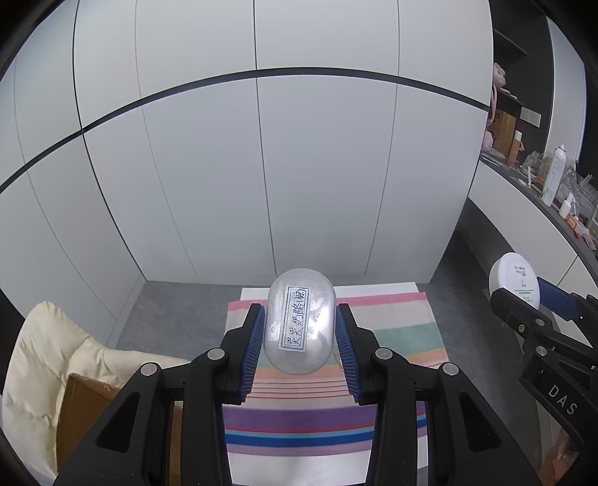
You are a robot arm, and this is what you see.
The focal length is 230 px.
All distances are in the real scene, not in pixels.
straight-line distance the spot at pixel (244, 235) to the spot at pixel (432, 350) - 85.3 centimetres
straight-line distance the spot at pixel (304, 207) to the spot at pixel (305, 113) - 37.4 centimetres
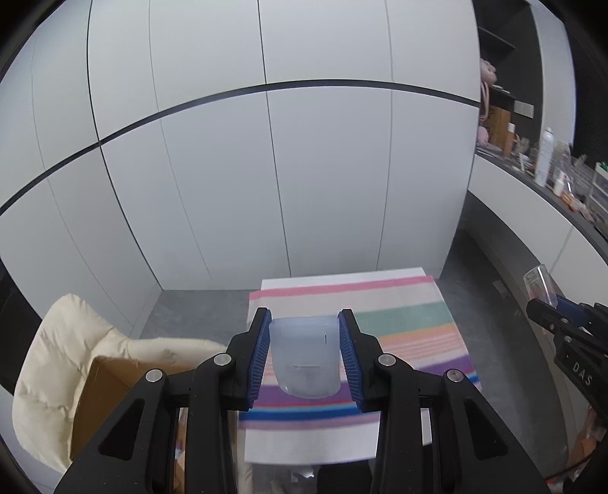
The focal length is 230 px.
straight-line distance the spot at pixel (426, 110) to the spot at pixel (187, 262) - 137.8 centimetres
straight-line distance the spot at pixel (224, 342) to the spot at pixel (458, 232) - 186.8 centimetres
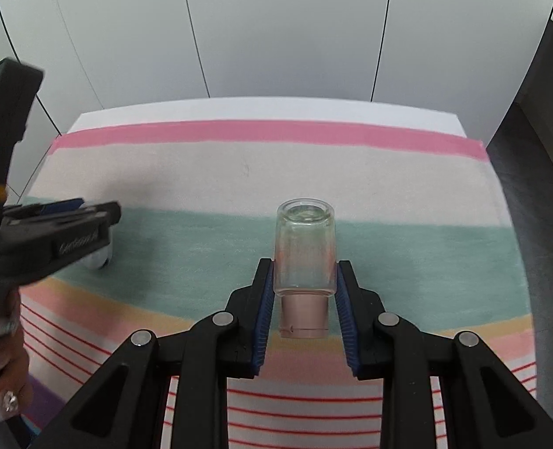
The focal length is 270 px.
straight-line distance the spot at pixel (216, 388) to the spot at pixel (267, 405) - 12.2 centimetres
straight-line distance the spot at pixel (270, 164) to the spot at pixel (118, 39) - 73.5 centimetres
